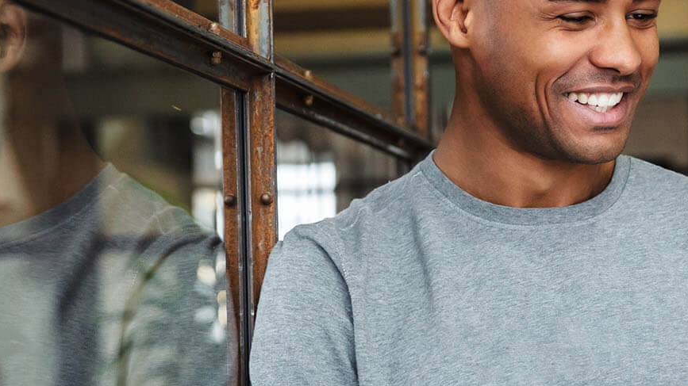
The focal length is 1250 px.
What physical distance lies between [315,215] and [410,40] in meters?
0.45

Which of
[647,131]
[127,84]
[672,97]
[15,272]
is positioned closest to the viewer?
[15,272]

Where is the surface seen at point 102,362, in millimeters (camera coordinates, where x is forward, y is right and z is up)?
(902, -173, -122)

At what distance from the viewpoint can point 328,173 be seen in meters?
1.79

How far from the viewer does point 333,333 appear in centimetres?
101

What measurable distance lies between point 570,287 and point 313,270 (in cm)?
22

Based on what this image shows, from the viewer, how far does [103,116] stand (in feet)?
3.21

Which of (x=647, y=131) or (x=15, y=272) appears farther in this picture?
(x=647, y=131)

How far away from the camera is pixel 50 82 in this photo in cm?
87

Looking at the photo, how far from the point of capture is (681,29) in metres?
5.67

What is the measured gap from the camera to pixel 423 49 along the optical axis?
1974 millimetres

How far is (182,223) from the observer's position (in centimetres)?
107

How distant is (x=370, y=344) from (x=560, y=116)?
259mm

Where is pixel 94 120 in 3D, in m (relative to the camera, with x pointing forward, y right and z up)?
(0.95, -0.19, 0.05)

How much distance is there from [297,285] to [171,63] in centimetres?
21

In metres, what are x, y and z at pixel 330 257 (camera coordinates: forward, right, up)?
(1.05, -0.01, -0.05)

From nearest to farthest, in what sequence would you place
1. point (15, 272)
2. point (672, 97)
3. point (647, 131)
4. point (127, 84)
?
1. point (15, 272)
2. point (127, 84)
3. point (672, 97)
4. point (647, 131)

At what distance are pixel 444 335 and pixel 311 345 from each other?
111 millimetres

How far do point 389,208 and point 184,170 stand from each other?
0.61 ft

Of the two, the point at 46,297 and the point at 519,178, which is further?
the point at 519,178

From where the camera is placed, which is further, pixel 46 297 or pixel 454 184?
pixel 454 184

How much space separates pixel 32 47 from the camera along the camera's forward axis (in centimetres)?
82

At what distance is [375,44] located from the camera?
2210 millimetres
